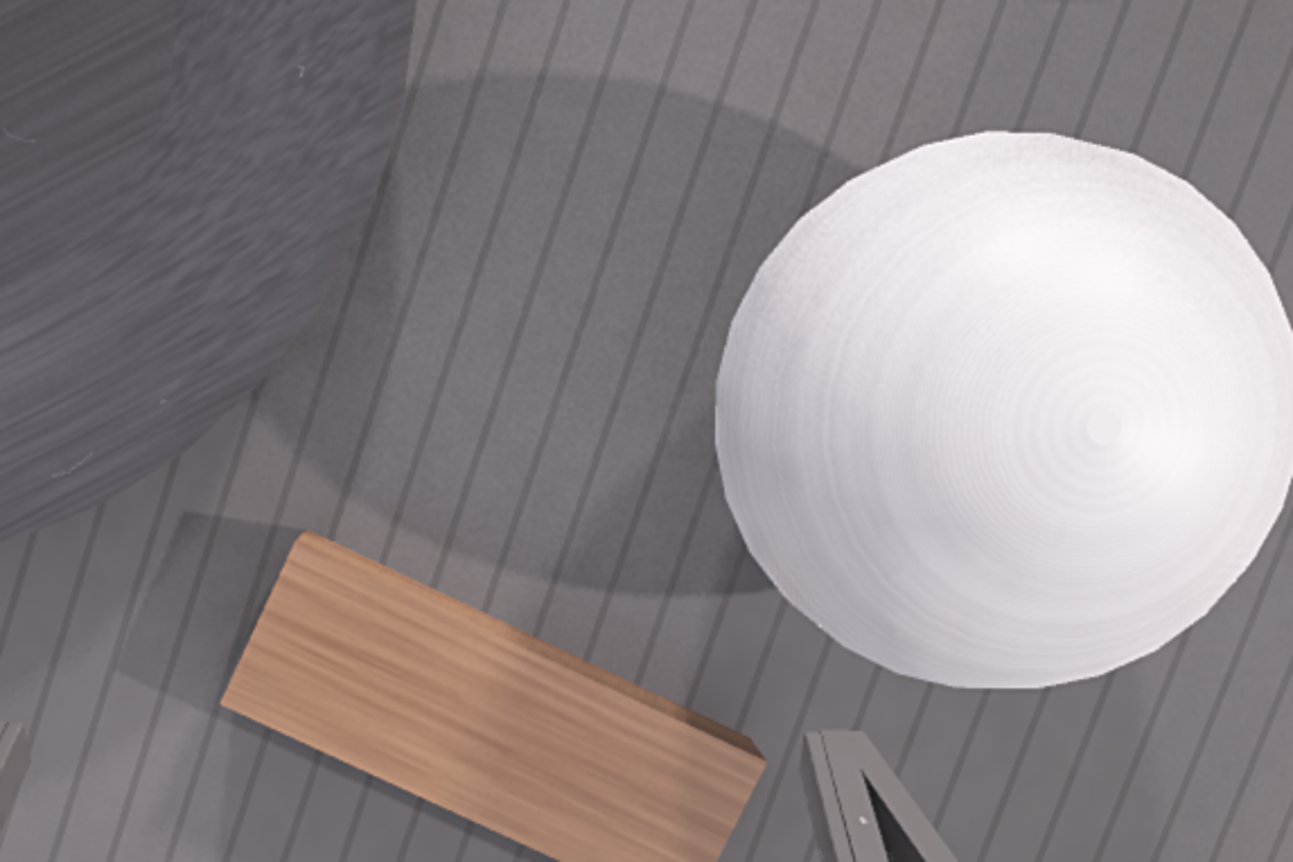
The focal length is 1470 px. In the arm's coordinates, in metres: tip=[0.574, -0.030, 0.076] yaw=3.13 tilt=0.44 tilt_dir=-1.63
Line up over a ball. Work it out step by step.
Ball: at (1009, 411)
Going straight down, the gripper lands at: (437, 622)
Error right in the picture ≈ 0.059 m
Error up in the picture ≈ 0.031 m
Picture right, in the arm's axes = (cos(yaw), sin(yaw)) = (cos(3.13), sin(3.13)) = (-1.000, 0.012)
Picture up, in the arm's axes = (-sin(yaw), cos(yaw)) = (-0.012, -1.000)
Move = error right · picture right + error up · picture up = 0.059 · (-1.000, 0.012) + 0.031 · (-0.012, -1.000) = (-0.059, -0.030) m
New position = tip + move = (0.574, -0.030) + (-0.059, -0.030) = (0.515, -0.060) m
Length of the move = √((-0.059)² + (-0.030)²) = 0.066 m
Lined up before moving (within 0.02 m)? 0.066 ≥ 0.02, so no
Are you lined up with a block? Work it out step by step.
Block: at (495, 725)
Going straight down, the gripper lands at: (437, 622)
Error right in the picture ≈ 0.008 m
Error up in the picture ≈ -0.015 m
Picture right, in the arm's axes = (cos(yaw), sin(yaw)) = (cos(3.13), sin(3.13)) = (-1.000, 0.012)
Picture up, in the arm's axes = (-sin(yaw), cos(yaw)) = (-0.012, -1.000)
Move = error right · picture right + error up · picture up = 0.008 · (-1.000, 0.012) + (-0.015) · (-0.012, -1.000) = (-0.008, 0.015) m
New position = tip + move = (0.574, -0.030) + (-0.008, 0.015) = (0.566, -0.015) m
Length of the move = √((-0.008)² + 0.015²) = 0.017 m
Lined up (within 0.02 m)? 0.017 < 0.02, so yes
